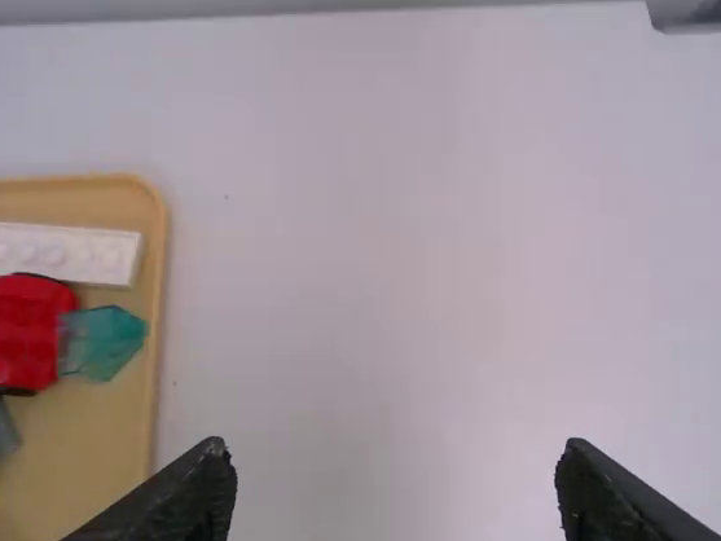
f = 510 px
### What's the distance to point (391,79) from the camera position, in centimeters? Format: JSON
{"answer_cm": 34.0}

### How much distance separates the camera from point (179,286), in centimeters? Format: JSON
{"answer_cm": 29.8}

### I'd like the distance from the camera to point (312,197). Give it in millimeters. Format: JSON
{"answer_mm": 313}

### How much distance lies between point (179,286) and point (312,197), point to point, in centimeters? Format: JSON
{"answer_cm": 9.4}

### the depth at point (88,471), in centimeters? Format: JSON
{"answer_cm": 26.5}

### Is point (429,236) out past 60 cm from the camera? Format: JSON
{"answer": false}

